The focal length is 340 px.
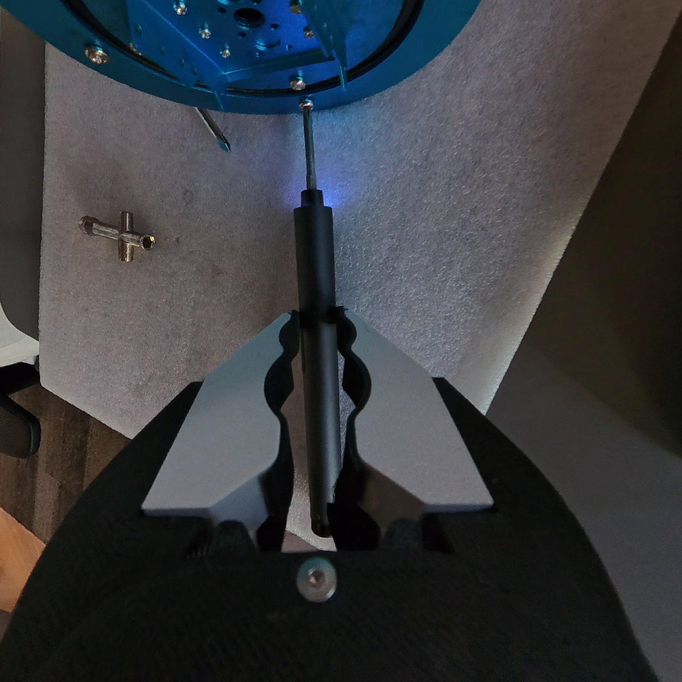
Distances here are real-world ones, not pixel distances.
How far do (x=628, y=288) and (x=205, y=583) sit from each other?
155 mm

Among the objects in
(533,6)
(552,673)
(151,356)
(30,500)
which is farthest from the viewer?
(30,500)

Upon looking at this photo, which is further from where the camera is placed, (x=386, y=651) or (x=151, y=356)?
(x=151, y=356)

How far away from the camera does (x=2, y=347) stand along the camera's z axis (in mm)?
333

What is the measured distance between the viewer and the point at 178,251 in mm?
178

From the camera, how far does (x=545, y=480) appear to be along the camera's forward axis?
71 millimetres

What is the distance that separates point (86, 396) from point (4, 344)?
0.204 m

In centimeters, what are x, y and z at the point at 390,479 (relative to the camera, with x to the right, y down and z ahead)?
(1.0, 2.8, 6.9)

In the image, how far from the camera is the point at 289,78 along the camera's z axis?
0.118 metres

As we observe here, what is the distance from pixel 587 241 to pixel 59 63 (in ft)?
0.896

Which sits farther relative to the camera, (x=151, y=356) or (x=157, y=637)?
(x=151, y=356)

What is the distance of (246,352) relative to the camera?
10.5 cm

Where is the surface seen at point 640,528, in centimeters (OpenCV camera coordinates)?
(11.7, 7.4, 14.0)

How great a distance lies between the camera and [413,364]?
0.102 meters

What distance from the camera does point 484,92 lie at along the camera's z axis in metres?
0.126

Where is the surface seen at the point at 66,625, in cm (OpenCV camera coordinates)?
(-3.9, 4.1, 4.6)

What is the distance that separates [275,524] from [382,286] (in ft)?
0.468

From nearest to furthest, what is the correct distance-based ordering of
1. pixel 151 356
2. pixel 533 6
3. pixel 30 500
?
pixel 533 6 → pixel 151 356 → pixel 30 500

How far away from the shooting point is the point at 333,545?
0.592 ft

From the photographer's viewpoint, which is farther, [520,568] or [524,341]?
[524,341]

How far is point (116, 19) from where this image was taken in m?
0.087

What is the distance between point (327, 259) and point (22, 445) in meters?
0.553

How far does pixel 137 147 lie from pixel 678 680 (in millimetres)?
344
